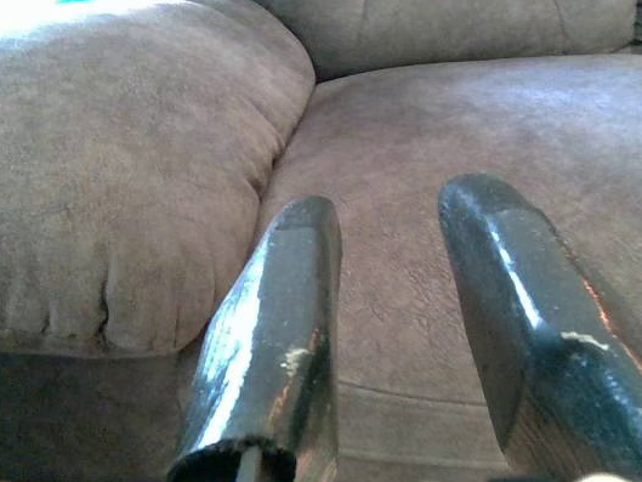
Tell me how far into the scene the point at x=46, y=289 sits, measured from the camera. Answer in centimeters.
From where the picture was taken, the point at x=46, y=289 is about 22.5 cm away.
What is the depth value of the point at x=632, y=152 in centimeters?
Looking through the camera, the point at x=632, y=152 is about 34.8 cm away.
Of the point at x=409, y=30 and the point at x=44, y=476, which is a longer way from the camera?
Between the point at x=44, y=476 and the point at x=409, y=30, the one that lies farther from the camera is the point at x=409, y=30.
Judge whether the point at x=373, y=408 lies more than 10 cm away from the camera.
Yes
